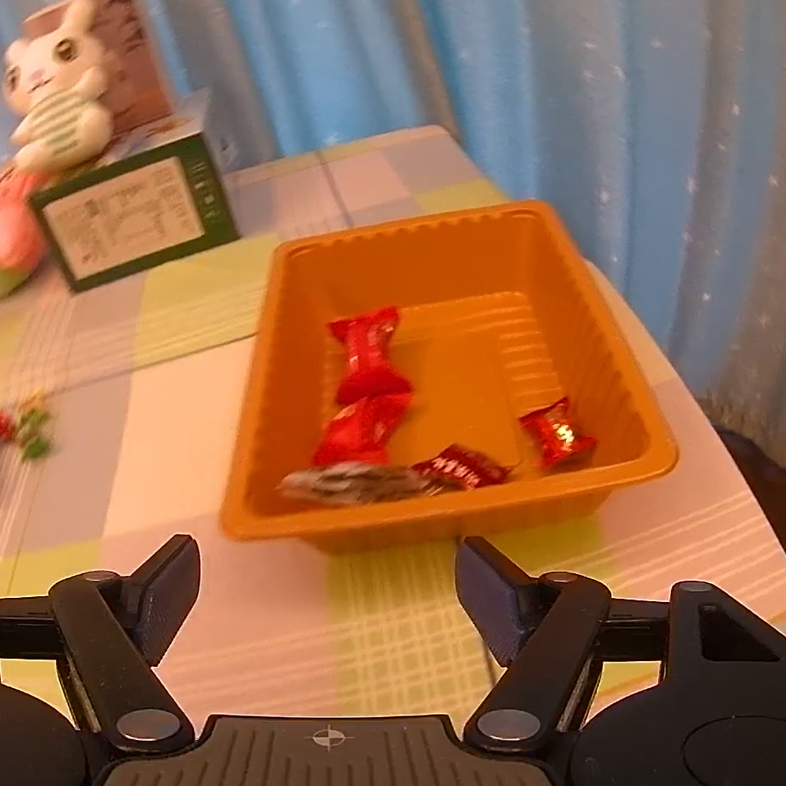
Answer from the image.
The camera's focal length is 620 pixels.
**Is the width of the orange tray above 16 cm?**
yes

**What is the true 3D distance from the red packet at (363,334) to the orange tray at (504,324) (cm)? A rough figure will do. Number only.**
11

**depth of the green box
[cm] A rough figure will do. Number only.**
60

